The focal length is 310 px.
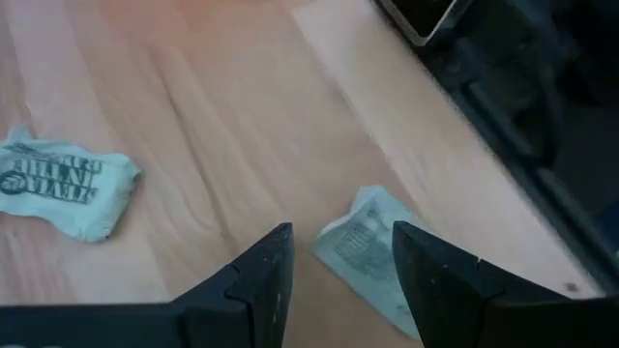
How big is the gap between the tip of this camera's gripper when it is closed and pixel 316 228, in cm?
1.4

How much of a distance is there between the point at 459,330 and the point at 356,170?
75 mm

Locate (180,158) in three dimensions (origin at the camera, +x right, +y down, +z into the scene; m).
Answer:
(-0.053, -0.008, 0.126)

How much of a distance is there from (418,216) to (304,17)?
0.378ft

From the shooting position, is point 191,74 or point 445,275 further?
point 191,74

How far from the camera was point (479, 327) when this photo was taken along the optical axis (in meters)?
0.060

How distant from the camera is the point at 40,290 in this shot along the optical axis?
4.04 inches

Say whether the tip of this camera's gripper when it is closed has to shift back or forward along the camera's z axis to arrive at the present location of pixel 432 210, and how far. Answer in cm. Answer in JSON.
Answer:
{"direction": "forward", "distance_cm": 2.0}

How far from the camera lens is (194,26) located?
15.3 centimetres

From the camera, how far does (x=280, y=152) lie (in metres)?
0.132

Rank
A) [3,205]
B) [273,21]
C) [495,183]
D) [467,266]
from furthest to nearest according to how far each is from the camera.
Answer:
[273,21], [495,183], [3,205], [467,266]

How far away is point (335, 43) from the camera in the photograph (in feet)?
0.518

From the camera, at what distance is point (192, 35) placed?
0.150 meters

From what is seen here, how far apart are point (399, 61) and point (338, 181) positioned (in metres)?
0.075

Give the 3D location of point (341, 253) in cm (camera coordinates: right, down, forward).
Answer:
(1.1, 2.8, 11.6)

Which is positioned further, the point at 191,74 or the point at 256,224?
the point at 191,74

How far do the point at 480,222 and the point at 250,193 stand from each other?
9.5cm

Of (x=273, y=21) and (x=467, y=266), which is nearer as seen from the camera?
(x=467, y=266)

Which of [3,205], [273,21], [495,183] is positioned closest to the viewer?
[3,205]

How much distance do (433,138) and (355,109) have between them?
3.8 cm

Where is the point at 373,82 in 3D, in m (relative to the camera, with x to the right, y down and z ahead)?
(0.030, -0.046, 0.151)

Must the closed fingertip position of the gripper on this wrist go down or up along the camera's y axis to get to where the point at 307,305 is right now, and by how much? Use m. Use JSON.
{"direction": "down", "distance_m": 0.026}

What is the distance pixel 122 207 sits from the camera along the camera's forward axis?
115 mm

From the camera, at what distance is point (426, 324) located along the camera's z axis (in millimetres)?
82

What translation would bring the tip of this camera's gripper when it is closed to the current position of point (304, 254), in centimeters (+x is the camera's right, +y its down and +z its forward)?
(-1.3, 1.0, 0.7)

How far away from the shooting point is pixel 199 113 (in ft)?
0.441

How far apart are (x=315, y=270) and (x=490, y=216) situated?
78 millimetres
